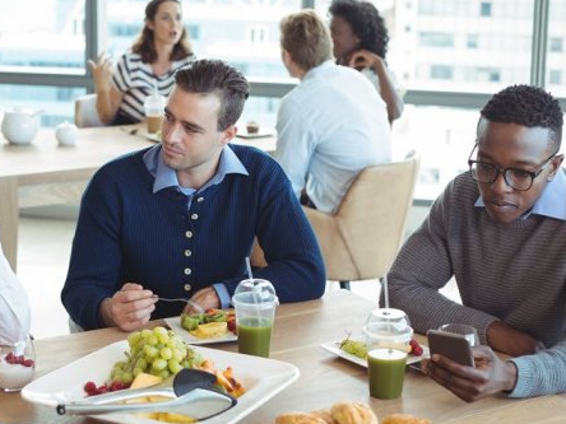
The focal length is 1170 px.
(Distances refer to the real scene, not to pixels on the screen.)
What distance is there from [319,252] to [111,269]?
0.49 m

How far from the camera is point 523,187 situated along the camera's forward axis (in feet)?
7.78

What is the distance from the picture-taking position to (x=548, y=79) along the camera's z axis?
5929 mm

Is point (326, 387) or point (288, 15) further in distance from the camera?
point (288, 15)

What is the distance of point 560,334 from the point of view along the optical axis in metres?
2.48

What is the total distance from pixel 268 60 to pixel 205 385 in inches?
177

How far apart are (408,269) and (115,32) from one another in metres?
4.10

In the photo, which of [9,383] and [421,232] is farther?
[421,232]

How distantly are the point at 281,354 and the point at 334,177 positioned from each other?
6.57ft

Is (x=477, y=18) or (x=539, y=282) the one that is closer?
(x=539, y=282)

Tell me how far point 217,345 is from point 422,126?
4.06 meters

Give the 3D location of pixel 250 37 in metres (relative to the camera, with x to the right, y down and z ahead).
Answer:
(-0.17, -0.94, 6.30)

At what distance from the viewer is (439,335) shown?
6.65 ft

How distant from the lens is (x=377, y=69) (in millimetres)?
5072

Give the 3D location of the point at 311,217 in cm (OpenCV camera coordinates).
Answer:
(10, 2, 409)

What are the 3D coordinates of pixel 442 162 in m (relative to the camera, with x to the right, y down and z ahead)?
(0.85, -0.26, 6.26)

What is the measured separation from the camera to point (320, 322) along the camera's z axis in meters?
2.46

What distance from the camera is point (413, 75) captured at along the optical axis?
610cm

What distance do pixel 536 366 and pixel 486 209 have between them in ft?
1.66

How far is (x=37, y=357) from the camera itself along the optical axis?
2189 millimetres

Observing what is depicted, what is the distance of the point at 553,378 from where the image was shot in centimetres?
209

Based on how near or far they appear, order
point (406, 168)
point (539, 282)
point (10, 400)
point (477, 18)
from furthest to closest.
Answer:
point (477, 18) > point (406, 168) > point (539, 282) > point (10, 400)

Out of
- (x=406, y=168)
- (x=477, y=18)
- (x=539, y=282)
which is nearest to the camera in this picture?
(x=539, y=282)
